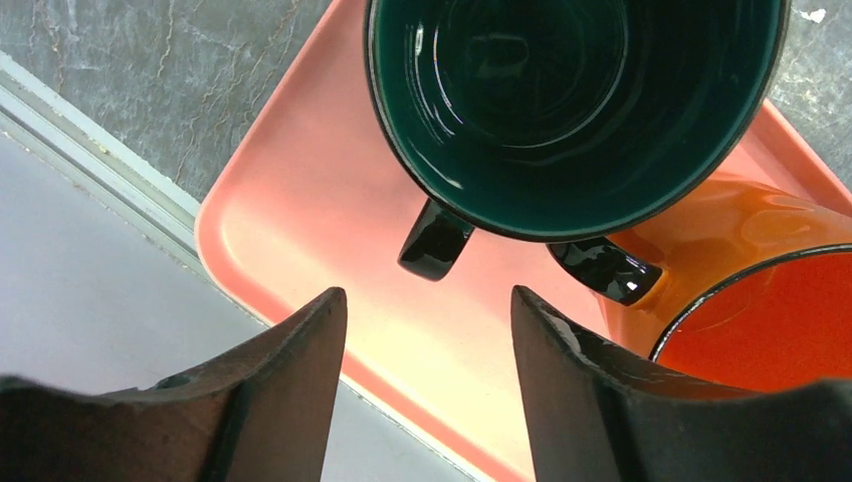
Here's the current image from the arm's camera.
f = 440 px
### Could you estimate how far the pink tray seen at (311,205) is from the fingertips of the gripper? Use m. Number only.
0.087

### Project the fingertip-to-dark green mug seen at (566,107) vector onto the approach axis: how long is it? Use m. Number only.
0.058

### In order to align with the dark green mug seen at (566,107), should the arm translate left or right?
right

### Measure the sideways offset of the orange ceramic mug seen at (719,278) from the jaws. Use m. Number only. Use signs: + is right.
0.075

